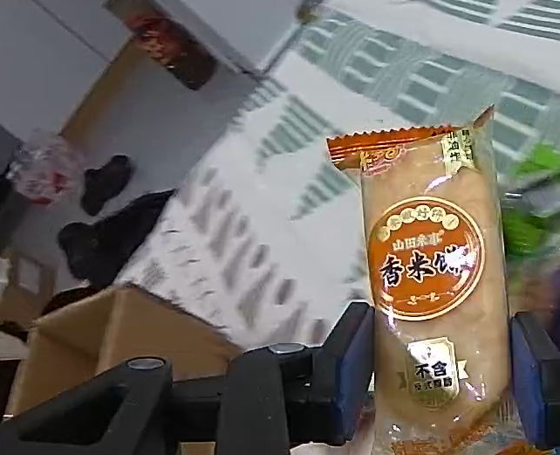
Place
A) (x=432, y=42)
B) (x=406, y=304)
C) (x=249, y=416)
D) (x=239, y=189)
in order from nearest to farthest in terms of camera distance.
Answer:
(x=249, y=416) → (x=406, y=304) → (x=432, y=42) → (x=239, y=189)

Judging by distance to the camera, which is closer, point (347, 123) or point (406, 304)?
point (406, 304)

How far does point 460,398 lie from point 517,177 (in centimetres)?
17.3

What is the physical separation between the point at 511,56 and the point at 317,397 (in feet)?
1.02

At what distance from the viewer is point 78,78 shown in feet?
8.31

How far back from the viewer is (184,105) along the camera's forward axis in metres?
1.95

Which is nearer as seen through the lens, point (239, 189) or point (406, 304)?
point (406, 304)

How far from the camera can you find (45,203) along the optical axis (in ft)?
7.92

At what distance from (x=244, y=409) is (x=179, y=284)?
44.5cm

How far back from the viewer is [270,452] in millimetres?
72

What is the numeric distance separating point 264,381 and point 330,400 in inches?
0.48

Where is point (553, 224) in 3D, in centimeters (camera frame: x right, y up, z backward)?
(12.3, 0.0, -27.8)

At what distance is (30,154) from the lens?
7.659 ft

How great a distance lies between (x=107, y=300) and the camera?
15.18 inches

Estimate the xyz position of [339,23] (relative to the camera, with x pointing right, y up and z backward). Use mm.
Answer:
(46, 170, -526)

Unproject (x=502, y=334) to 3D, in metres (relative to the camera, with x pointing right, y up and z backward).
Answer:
(0.044, -0.022, -0.125)

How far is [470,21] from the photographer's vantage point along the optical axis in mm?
401

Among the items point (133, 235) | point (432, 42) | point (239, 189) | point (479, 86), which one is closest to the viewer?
point (479, 86)

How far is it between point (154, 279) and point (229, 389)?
46.5 centimetres

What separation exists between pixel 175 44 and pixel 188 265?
1413 mm

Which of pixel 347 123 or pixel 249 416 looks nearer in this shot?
pixel 249 416

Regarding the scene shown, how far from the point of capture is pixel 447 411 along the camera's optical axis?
0.12 metres

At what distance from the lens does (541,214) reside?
268 mm
